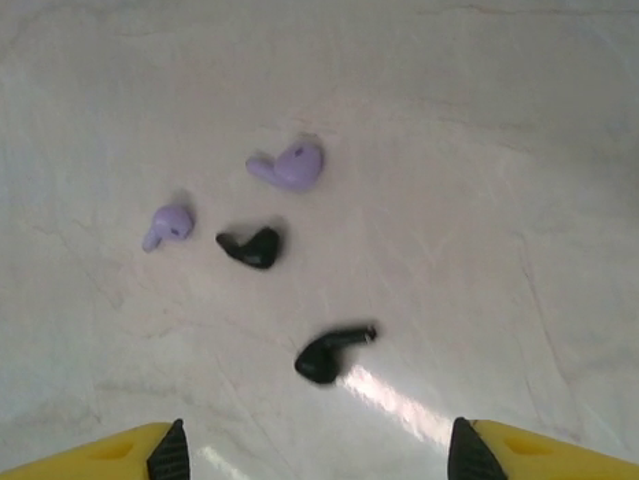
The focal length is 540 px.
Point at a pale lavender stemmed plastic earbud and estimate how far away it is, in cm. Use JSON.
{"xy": [295, 169], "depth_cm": 18.7}
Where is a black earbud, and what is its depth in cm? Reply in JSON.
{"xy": [320, 361], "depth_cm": 18.8}
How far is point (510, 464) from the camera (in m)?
0.071
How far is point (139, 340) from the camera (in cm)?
26.0
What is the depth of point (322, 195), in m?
0.190
